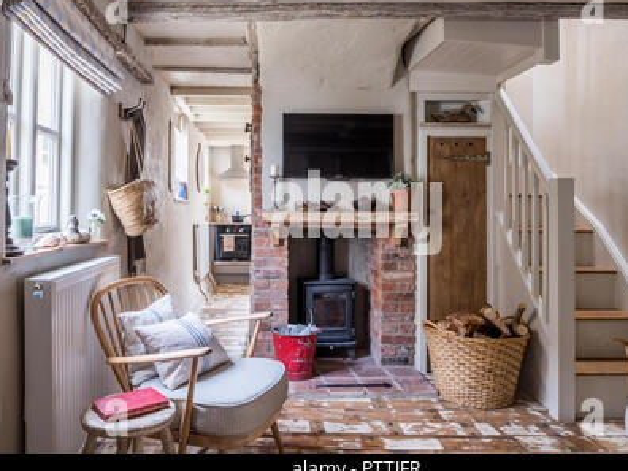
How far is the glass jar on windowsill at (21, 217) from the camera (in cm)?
219.7
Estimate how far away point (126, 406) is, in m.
1.96
